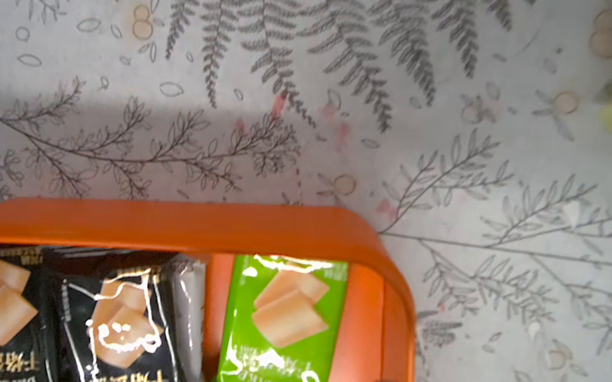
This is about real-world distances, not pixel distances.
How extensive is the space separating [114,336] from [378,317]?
107 mm

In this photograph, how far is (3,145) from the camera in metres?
0.177

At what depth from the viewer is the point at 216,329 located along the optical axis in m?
0.188

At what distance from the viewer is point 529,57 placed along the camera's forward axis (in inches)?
6.94

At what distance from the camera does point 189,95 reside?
0.176m

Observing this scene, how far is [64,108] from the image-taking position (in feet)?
0.576

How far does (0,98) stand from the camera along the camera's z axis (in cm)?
17.4

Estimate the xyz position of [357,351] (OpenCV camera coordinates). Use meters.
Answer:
(0.020, 0.064, 0.192)

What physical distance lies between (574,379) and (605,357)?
0.014m

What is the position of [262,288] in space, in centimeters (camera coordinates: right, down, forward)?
(-1.8, 3.6, 17.0)

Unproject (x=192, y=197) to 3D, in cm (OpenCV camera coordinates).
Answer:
(-5.1, 0.3, 18.3)

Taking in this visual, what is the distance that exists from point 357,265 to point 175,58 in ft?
0.369

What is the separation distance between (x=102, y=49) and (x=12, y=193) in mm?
77

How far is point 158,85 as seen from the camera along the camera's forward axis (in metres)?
0.175

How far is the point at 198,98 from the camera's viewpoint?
176mm

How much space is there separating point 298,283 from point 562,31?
0.442 ft

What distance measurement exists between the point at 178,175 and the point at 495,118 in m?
0.131

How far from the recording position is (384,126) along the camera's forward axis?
179 millimetres
